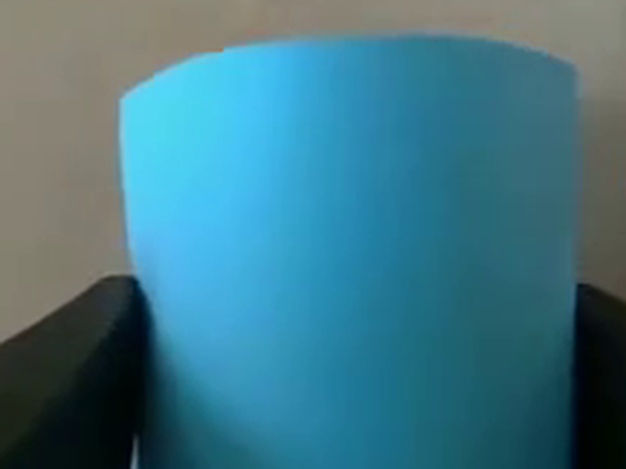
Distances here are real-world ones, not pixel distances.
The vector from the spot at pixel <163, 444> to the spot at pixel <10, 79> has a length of 5.4 centimeters.
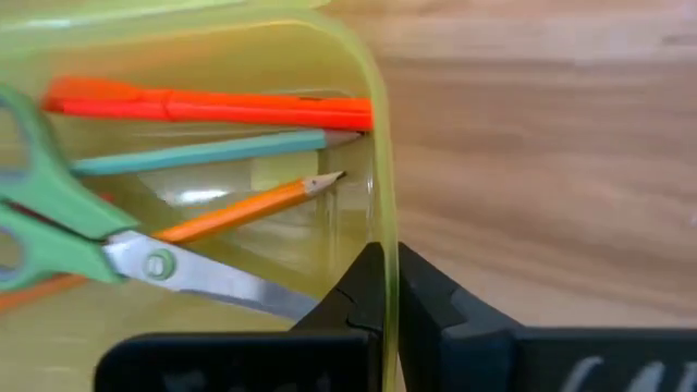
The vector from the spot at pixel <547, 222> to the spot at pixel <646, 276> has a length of 2.8 centimeters.
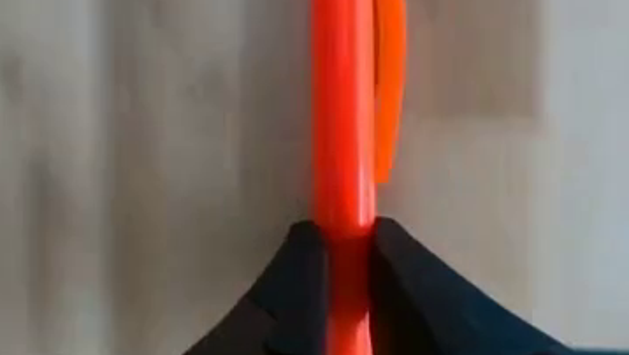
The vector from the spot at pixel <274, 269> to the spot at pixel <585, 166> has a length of 7.4 centimeters.
